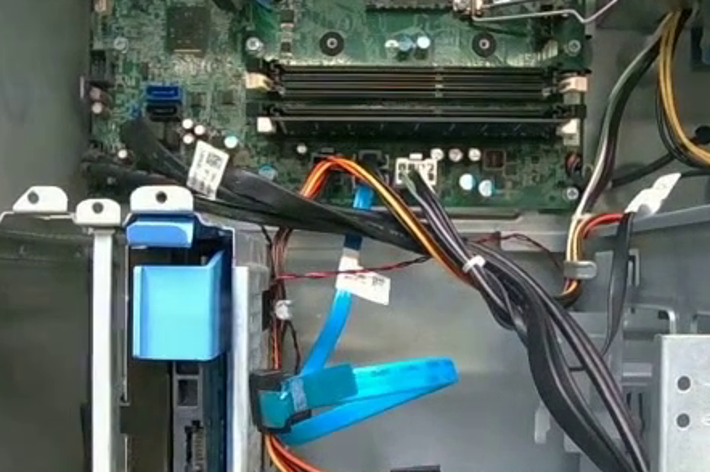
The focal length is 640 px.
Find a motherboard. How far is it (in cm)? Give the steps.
Location: (288, 29)
Opposite edges: (92, 52), (587, 52)
Size in the image = 587 − 92 = 495 px
True size ≈ 24.1 cm
Depth = focal length × true size ÷ size in the image = 640 × 24.1 ÷ 495 = 31.2 cm
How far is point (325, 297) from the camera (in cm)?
33.0
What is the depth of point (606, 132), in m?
0.307
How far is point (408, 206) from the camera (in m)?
0.275
